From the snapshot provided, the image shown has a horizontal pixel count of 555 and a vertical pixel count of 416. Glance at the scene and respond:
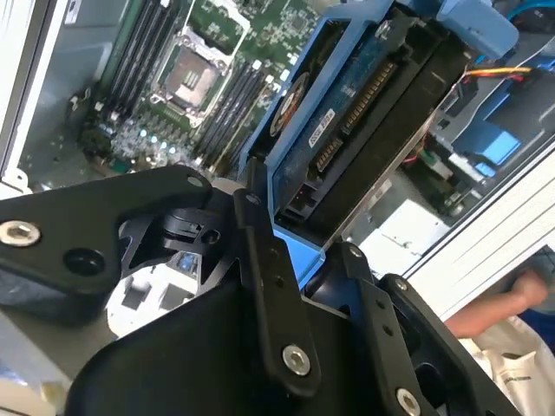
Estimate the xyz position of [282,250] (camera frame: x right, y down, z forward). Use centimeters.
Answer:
(0.1, 1.2, 9.3)

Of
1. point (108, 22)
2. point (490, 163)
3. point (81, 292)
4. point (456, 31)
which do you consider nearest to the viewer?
point (81, 292)

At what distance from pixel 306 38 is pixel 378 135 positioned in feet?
1.07

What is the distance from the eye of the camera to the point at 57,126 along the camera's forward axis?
37.7cm

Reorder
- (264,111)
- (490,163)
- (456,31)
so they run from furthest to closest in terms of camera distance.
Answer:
(264,111) > (490,163) > (456,31)

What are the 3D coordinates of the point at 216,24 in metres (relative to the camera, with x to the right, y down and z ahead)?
(-0.068, -0.206, 0.383)

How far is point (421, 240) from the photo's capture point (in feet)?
1.17

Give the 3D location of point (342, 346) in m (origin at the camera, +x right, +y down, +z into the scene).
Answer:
(0.016, 0.033, 0.082)

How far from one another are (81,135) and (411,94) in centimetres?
45.2

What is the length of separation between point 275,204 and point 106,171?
1.297 feet

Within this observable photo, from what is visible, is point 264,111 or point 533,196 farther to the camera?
point 264,111

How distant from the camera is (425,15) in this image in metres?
0.10

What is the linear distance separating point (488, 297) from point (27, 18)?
1.05 metres

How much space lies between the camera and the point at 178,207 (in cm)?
9.8

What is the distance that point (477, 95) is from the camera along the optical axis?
31.2 cm

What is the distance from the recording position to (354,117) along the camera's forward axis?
112 millimetres

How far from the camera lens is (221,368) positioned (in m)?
0.06

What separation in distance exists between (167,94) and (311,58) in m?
0.30

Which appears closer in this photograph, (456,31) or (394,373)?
(394,373)

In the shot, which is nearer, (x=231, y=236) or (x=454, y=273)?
(x=231, y=236)

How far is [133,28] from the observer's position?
38.3 centimetres

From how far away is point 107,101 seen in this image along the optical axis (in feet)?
1.38

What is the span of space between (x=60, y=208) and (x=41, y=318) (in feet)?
0.08
